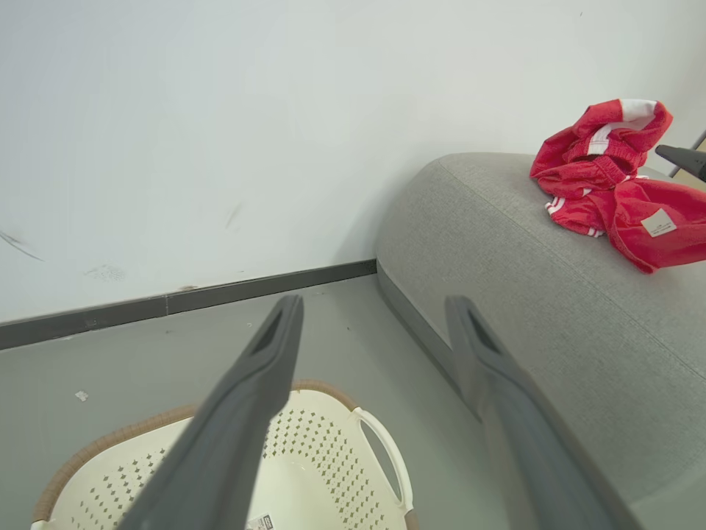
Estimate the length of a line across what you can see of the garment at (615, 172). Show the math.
Actual size ≈ 20.4 cm
Edge pixels: (579, 120), (679, 264)
Apparent size = √((679 − 579)² + (264 − 120)²) = 175 px
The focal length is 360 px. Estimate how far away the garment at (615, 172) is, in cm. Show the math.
Depth = focal length × actual size ÷ apparent size = 360 × 20.4 ÷ 175 = 42.0 cm
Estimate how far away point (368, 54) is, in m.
0.474
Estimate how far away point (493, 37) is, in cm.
55.7
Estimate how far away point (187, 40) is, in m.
0.363
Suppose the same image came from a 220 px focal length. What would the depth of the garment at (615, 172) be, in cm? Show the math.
Depth = focal length × actual size ÷ apparent size = 220 × 20.4 ÷ 175 = 25.6 cm
